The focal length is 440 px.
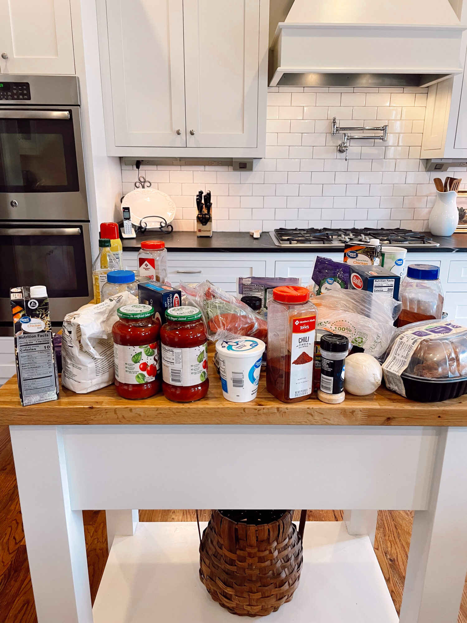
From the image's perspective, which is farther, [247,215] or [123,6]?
[247,215]

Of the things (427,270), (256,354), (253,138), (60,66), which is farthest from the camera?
(253,138)

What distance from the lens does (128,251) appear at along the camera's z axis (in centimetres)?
269

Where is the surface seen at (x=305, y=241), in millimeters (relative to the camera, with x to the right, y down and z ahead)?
(450, -436, 2783)

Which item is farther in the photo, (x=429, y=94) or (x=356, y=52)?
(x=429, y=94)

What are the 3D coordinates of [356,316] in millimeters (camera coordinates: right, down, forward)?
(278, 10, 1008)

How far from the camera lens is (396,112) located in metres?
3.08

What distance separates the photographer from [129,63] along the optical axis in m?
2.66

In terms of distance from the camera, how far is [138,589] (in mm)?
1439

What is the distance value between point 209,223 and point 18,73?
1356 millimetres

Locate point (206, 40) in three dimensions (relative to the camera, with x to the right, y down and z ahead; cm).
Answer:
(-16, -160, 263)

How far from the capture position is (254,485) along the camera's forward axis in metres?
0.98

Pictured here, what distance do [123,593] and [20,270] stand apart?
1894 mm

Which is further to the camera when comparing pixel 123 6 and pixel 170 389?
pixel 123 6

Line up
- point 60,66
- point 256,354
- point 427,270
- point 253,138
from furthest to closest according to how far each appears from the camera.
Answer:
point 253,138, point 60,66, point 427,270, point 256,354

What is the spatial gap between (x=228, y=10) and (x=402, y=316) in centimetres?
233

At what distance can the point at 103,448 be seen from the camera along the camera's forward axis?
948 millimetres

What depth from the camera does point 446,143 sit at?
2811 millimetres

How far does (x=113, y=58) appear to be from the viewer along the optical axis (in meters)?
2.65

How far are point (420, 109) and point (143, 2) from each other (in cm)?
192

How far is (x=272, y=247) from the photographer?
2.70 meters

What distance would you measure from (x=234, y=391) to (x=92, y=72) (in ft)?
7.66

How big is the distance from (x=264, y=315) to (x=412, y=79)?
8.63ft
